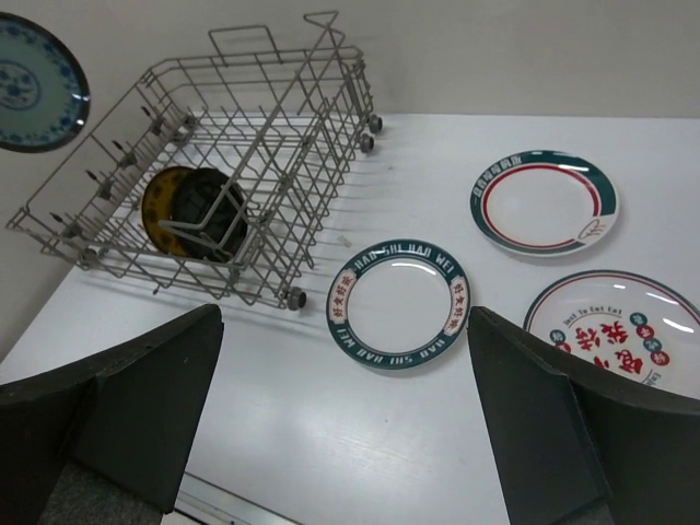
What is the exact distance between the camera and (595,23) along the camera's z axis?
0.58 meters

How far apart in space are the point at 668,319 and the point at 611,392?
1.721ft

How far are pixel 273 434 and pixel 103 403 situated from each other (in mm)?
511

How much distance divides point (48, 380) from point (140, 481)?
0.03 metres

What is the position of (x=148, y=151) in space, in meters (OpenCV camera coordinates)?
(-0.454, -0.232, 0.916)

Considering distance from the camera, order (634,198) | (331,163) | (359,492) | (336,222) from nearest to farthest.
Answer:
(359,492) → (634,198) → (336,222) → (331,163)

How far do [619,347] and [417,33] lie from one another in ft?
1.75

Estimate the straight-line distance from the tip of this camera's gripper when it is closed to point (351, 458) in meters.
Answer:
0.42

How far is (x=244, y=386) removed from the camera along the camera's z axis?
59.7 centimetres

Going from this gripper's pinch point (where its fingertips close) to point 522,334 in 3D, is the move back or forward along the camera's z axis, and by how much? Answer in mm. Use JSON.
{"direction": "back", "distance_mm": 37}

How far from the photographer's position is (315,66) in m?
0.78

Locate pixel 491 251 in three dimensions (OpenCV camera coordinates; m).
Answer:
(0.188, -0.012, 0.612)

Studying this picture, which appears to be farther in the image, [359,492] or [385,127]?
[385,127]

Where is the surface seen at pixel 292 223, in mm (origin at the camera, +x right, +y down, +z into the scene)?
(-106, -57, 680)

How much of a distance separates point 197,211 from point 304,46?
1.172ft

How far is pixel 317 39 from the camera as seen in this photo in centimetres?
73.4

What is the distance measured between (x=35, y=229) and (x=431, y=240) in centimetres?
70.8

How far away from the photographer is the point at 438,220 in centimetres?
66.6

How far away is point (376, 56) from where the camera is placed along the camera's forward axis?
72.7 centimetres

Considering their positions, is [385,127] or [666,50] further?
[385,127]

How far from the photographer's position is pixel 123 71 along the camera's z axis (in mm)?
880

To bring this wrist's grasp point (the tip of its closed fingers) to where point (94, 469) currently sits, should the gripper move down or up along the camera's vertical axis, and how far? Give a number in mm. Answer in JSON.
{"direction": "down", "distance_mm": 20}

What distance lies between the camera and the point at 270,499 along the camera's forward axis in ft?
1.66

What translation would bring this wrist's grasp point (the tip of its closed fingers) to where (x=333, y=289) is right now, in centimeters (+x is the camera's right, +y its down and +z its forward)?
(-3.2, 2.4, 47.3)

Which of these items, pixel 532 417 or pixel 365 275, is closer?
pixel 532 417

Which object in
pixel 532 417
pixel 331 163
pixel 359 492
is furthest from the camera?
pixel 331 163

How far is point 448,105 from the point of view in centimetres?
77.0
